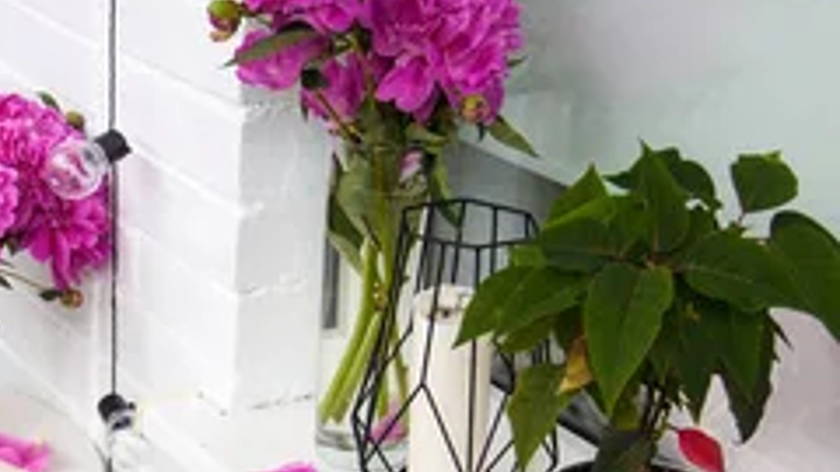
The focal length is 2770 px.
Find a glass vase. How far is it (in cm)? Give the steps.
Pixel: (362, 330)
Edge pixels: (337, 463), (390, 197)
Span in pixels = sqrt((390 - 337)^2 + (463 - 197)^2) = 271 px
Real span: about 22.9 cm
Depth = focal length * real span / span in pixels = 2770 * 22.9 / 271 = 234.1 cm
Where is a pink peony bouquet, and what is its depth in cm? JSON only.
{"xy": [372, 33], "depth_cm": 220.3}
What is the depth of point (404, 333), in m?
2.284
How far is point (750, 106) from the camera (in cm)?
209.1
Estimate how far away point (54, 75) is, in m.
2.642
